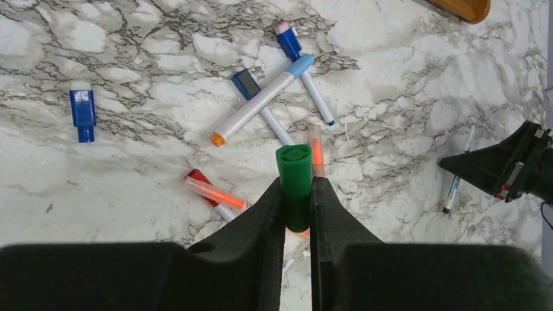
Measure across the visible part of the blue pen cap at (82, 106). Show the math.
Actual size ≈ 4.1 cm
Edge pixels: (80, 82), (86, 142)
Size in pixels = √((86 − 80)² + (142 − 82)²) = 60 px
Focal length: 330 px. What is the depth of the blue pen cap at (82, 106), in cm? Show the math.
Distance = focal length × actual size / size in pixels = 330 × 4.1 / 60 = 22.5 cm
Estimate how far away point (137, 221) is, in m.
0.245
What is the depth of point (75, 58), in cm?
22.0
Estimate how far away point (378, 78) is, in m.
0.395
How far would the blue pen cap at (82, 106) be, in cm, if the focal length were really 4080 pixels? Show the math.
Distance = focal length × actual size / size in pixels = 4080 × 4.1 / 60 = 278.8 cm
